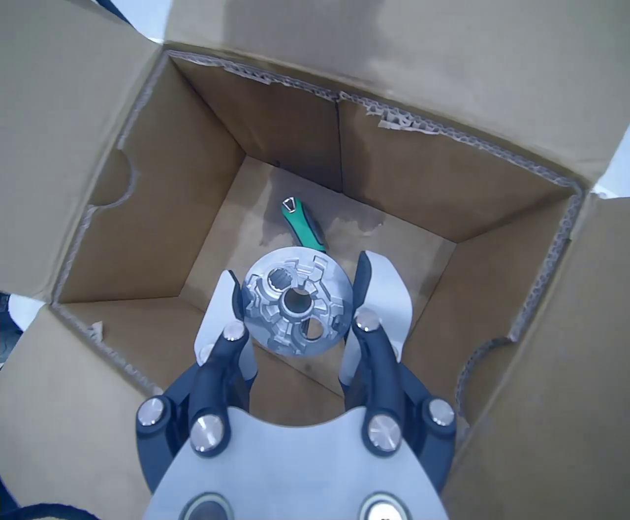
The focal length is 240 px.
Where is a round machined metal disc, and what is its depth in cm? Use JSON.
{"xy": [285, 309], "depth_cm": 10.4}
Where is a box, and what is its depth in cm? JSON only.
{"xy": [443, 145], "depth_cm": 13.6}
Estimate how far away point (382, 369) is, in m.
0.071
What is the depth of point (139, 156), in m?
0.195
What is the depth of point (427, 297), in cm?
26.6
